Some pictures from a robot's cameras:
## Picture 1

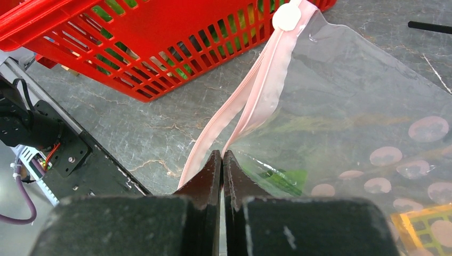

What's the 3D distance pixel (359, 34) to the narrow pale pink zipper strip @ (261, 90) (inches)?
12.9 inches
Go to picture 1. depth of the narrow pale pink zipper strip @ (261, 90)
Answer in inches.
5.5 inches
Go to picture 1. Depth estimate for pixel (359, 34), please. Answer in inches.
14.5 inches
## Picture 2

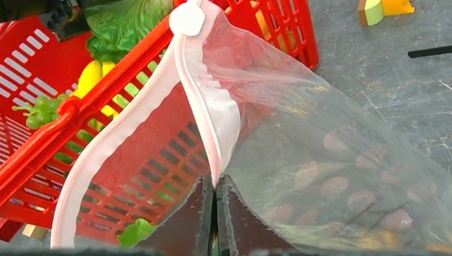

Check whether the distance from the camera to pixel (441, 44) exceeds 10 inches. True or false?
true
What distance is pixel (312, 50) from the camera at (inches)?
19.9 inches
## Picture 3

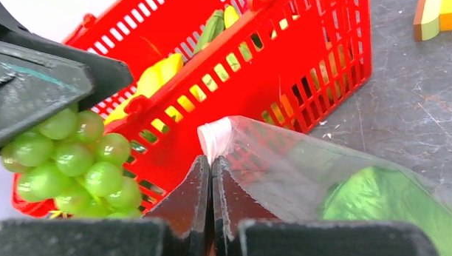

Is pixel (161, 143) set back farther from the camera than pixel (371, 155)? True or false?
false
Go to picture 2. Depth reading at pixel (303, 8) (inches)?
17.7 inches
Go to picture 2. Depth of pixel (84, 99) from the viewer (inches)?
13.2 inches
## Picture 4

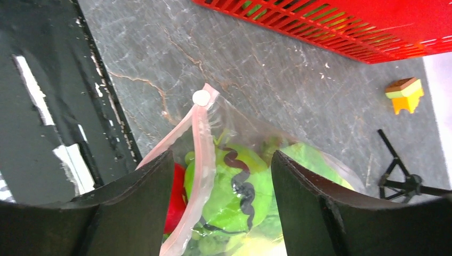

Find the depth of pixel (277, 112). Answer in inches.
14.3 inches
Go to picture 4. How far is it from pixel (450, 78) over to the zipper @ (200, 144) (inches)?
28.0 inches
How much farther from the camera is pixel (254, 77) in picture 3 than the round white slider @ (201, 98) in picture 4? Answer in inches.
4.4 inches
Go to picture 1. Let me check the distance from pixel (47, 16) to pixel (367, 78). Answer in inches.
16.0 inches
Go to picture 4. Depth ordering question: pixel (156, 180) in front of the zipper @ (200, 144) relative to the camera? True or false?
true
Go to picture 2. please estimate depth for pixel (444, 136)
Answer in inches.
16.1 inches
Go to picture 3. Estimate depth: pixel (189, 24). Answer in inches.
22.4 inches
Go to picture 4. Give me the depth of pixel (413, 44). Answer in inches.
13.4 inches
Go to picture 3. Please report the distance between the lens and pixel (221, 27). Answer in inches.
22.0 inches
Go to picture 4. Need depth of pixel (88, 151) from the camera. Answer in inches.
9.6 inches
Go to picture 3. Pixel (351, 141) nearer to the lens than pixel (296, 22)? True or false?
false
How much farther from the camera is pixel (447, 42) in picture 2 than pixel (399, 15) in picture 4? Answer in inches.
8.0 inches
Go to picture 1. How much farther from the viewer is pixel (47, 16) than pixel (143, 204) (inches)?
6.7 inches
